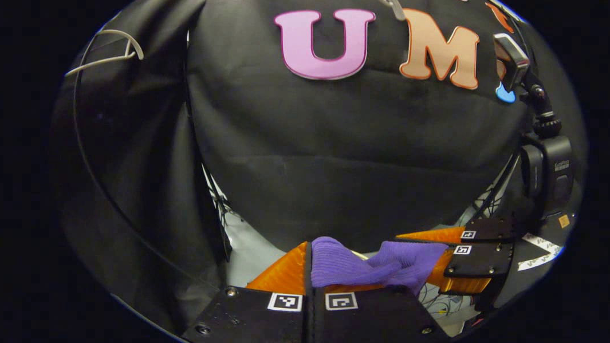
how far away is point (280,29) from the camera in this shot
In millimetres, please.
385 mm or so.
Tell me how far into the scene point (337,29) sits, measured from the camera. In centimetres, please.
That's 35.8 cm.
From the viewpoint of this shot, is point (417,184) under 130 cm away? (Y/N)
Y
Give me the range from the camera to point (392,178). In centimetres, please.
Its depth is about 61.5 cm.
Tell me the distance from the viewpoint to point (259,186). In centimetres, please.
Approximately 70.1 cm.
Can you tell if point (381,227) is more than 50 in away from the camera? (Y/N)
N
